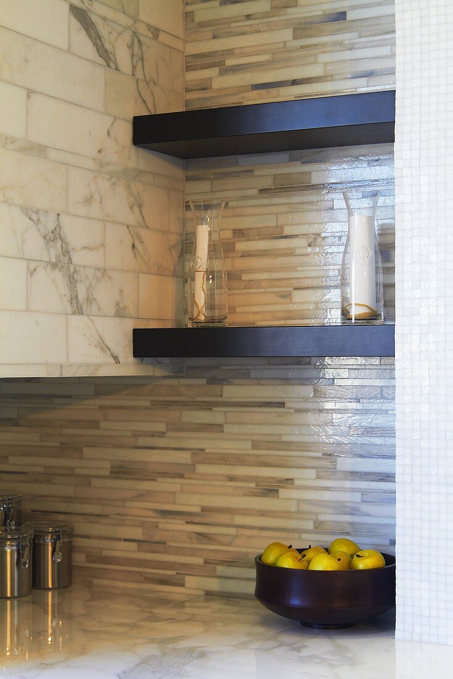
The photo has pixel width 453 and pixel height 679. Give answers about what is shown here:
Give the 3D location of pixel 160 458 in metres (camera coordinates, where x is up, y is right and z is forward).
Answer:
(-0.29, -0.16, 1.98)

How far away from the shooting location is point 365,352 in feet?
5.03

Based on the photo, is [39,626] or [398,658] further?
[39,626]

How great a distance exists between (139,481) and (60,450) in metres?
0.25

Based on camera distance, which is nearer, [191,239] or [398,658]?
[398,658]

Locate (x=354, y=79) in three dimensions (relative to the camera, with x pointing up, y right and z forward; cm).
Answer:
(57, 28, 180)

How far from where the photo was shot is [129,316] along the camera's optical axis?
176cm

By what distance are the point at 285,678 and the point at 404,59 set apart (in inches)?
43.1

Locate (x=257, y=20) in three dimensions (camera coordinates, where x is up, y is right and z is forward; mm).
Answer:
(735, 70, 1896)

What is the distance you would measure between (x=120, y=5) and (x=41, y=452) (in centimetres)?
110

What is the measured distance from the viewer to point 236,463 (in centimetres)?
189

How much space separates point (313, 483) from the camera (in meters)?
1.81

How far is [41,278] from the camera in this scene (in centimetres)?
152

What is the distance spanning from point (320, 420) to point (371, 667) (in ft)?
1.82

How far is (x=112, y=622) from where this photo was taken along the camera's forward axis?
5.61 feet

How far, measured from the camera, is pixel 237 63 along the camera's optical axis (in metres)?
1.92

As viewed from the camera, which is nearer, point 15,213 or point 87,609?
point 15,213

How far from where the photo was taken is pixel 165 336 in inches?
67.6

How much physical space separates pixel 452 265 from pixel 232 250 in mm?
624

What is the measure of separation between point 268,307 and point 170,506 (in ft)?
1.74

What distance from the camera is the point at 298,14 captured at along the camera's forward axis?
1851 millimetres
